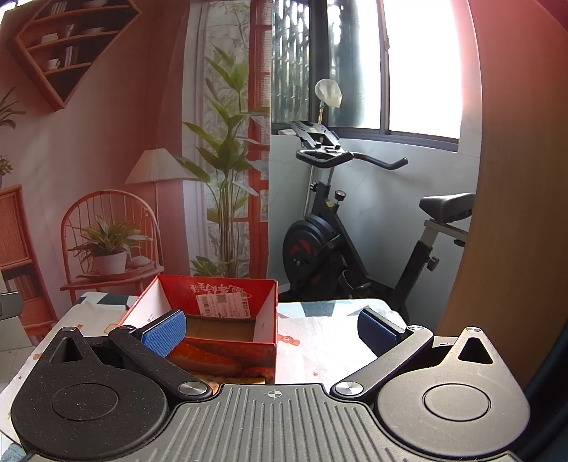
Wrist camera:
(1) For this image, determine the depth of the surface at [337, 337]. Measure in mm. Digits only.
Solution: 619
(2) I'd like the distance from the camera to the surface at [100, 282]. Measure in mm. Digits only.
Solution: 899
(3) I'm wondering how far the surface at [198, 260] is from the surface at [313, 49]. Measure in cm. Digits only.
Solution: 160.9
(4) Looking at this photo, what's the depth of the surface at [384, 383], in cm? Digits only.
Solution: 6.2
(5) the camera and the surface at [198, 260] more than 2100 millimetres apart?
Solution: Nope
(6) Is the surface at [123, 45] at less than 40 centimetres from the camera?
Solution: Nope
